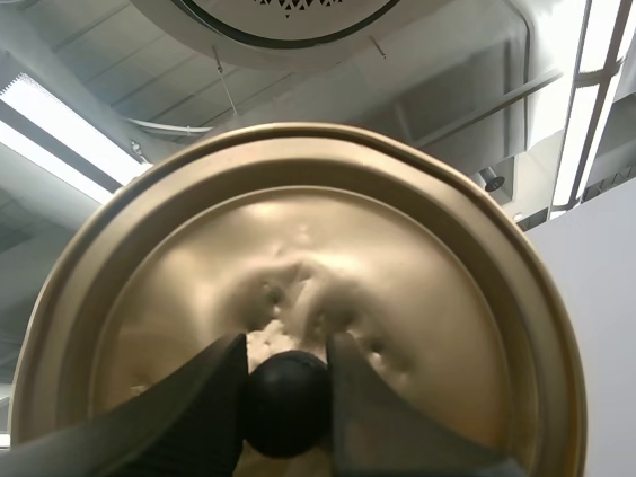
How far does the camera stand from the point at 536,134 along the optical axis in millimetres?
1985

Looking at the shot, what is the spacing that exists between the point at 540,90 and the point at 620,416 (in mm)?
1544

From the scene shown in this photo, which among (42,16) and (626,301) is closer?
(626,301)

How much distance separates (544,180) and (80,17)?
2.49 metres

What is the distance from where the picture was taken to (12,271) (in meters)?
1.97

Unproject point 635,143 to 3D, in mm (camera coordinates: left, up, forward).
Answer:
(-1854, 554, 2486)

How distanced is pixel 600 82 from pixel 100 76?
1.49 m

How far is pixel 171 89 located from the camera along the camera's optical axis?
1583 millimetres

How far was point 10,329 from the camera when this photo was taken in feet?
6.78

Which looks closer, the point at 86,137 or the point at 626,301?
the point at 626,301

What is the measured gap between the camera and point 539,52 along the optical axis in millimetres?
1621

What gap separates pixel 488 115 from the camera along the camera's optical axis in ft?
6.02

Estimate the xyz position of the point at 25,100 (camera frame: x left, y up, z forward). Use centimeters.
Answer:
(75.3, 35.5, 114.8)

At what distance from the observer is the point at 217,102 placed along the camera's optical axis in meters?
1.67

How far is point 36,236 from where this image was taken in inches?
77.59

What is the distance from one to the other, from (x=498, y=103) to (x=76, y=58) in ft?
5.15

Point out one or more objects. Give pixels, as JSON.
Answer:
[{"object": "lid", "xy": [306, 257]}]
